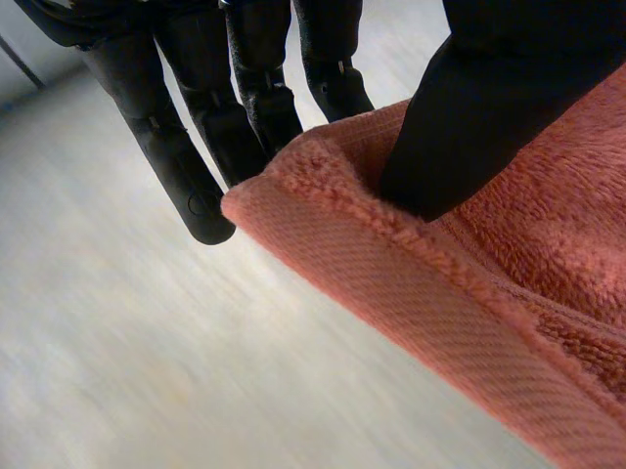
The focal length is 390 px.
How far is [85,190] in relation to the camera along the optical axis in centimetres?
84.7

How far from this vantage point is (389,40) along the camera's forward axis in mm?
958

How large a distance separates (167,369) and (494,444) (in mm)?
452

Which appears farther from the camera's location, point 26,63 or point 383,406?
point 26,63

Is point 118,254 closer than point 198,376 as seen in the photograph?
No

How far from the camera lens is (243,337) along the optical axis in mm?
581

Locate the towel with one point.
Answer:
(469, 322)

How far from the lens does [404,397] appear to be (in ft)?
1.625

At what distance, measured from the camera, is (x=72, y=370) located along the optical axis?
1.972 ft

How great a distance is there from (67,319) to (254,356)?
0.355 metres

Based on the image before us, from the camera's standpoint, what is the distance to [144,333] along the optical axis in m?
0.616

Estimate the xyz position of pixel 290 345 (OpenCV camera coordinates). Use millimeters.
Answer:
(-34, 157, 561)

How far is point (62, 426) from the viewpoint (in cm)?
55.4

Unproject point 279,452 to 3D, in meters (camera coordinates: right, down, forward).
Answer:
(-0.044, 0.274, 0.484)

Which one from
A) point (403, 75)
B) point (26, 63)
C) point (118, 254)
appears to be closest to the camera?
point (118, 254)

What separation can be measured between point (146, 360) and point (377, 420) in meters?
0.357

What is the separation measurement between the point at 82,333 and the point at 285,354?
35.5 centimetres

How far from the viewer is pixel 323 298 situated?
594mm
